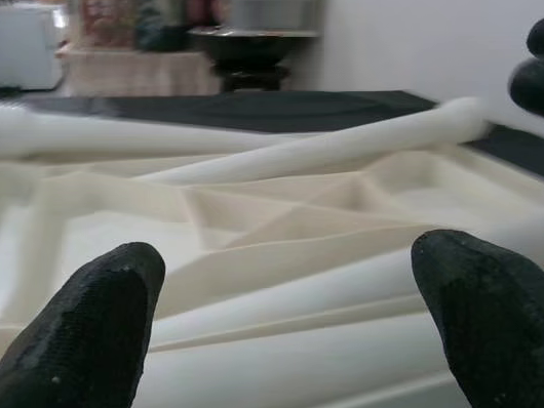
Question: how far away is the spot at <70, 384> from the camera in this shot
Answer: Close to 5.9 cm.

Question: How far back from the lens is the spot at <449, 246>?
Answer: Its depth is about 9.0 cm.

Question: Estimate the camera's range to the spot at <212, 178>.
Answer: Depth: 37.6 cm.

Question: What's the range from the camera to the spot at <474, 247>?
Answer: The depth is 8.4 cm.

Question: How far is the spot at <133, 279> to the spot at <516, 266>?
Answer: Approximately 7.2 cm.

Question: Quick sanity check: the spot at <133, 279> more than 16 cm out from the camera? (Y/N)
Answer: N

